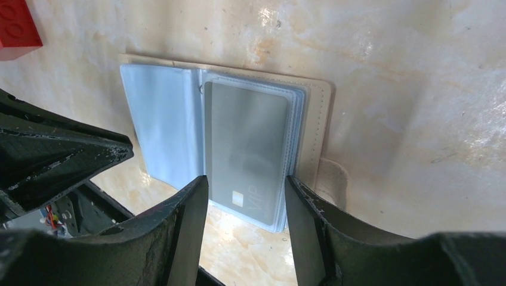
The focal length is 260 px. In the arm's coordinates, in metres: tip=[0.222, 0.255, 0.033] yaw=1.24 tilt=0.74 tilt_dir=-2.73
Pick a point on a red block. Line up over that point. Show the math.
Red block: at (19, 39)
Spot straight below the gripper: (256, 173)
Error right in the picture ≈ -0.261 m
Error up in the picture ≈ 0.080 m
Picture right, in the arm's axes = (cos(yaw), sin(yaw)) = (cos(1.24), sin(1.24)) = (0.325, 0.946)
Picture up, in the arm's axes = (-sin(yaw), cos(yaw)) = (-0.946, 0.325)
Move = error right · picture right + error up · picture up = -0.261 · (0.325, 0.946) + 0.080 · (-0.946, 0.325) = (-0.161, -0.221) m
New position = tip + move = (0.222, 0.255) + (-0.161, -0.221) = (0.061, 0.034) m
Distance to move = √((-0.161)² + (-0.221)²) = 0.273 m
Lined up already (within 0.02 m)? 0.273 ≥ 0.02, so no
